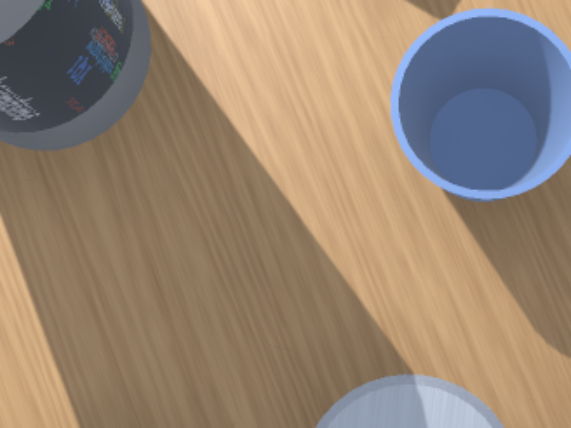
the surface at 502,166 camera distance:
26.0 inches
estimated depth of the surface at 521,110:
26.1 inches
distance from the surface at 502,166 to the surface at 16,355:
8.4 inches
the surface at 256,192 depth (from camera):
26.5 inches
